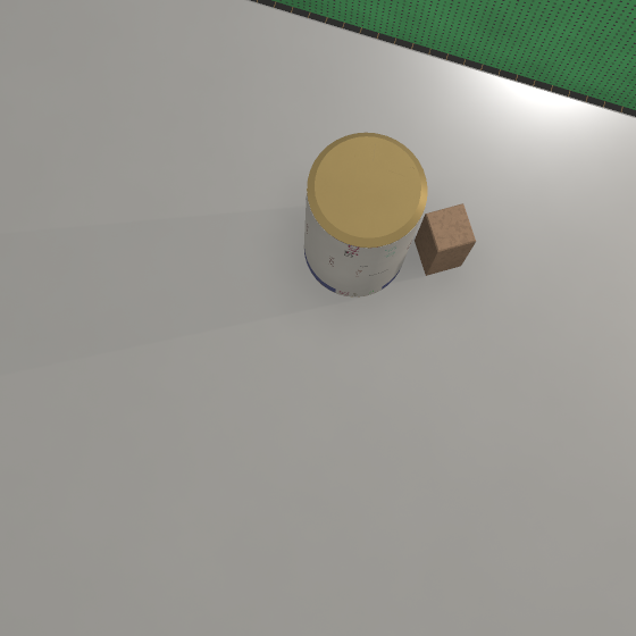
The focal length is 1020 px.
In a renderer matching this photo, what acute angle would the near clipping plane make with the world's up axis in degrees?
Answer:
78
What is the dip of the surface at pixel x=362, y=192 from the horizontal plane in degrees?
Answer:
0
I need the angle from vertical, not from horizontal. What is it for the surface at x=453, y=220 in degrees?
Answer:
90
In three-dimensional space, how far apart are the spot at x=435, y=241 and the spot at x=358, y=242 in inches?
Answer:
3
